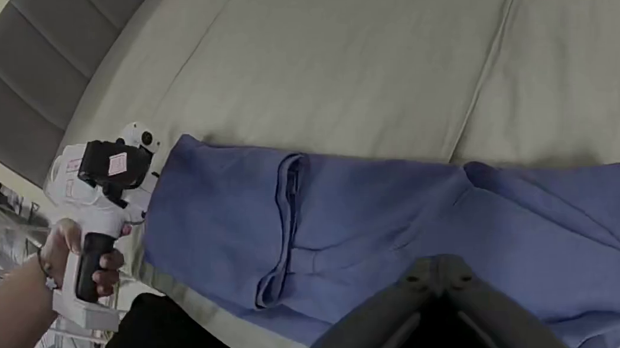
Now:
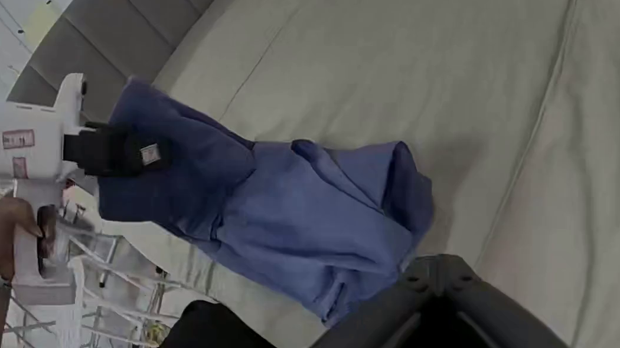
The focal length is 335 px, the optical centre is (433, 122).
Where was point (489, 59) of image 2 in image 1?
[425, 39]
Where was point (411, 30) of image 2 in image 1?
[349, 10]
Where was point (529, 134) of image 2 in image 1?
[463, 116]
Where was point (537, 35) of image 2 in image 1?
[476, 14]
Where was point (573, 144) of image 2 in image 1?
[508, 126]
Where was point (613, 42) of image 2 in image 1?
[555, 23]
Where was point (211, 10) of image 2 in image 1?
out of view
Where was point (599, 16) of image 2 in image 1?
out of view
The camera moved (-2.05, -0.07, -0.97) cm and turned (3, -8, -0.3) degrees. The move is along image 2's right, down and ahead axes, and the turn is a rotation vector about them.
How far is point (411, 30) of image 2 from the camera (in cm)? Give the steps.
Same point in image 1: (349, 10)
Lens distortion: too large to triangulate
Depth ≈ 43.1 cm
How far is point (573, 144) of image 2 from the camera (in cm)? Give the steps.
Same point in image 1: (508, 126)
Lens distortion: too large to triangulate
Depth ≈ 27.6 cm
